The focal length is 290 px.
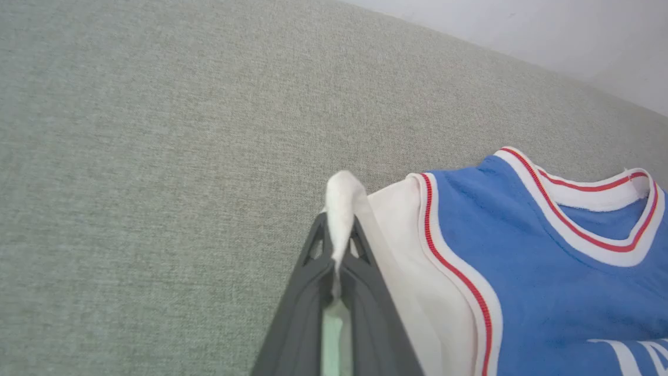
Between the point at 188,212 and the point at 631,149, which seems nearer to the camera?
the point at 188,212

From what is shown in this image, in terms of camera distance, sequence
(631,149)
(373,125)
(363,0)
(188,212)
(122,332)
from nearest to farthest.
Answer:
(122,332), (188,212), (373,125), (631,149), (363,0)

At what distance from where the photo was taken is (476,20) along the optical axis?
0.411m

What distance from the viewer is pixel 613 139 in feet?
0.926

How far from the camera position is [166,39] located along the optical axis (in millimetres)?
188

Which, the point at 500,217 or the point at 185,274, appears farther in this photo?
the point at 500,217

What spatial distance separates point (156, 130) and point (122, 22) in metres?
0.097

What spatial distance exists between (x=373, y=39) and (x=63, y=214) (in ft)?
0.804

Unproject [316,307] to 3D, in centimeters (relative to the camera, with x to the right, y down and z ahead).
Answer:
(-0.4, 2.7, 6.7)

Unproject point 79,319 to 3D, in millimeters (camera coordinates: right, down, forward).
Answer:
(-97, 50, 111)

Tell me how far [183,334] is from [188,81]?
0.449 ft

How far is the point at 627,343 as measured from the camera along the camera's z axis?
15.0 centimetres

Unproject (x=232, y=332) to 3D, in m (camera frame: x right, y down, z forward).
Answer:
(-0.042, 0.059, 0.122)

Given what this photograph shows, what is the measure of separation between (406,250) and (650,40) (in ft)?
2.013

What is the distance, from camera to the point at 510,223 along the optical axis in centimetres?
17.4

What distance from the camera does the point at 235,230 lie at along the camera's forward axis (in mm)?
139

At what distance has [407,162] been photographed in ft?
0.605

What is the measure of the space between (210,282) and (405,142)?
0.459 feet

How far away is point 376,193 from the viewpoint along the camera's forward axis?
0.516 ft

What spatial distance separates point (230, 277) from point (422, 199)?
0.103 m

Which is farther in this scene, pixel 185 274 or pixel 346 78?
pixel 346 78

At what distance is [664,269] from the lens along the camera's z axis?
192 mm

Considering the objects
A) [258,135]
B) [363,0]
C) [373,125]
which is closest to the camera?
[258,135]
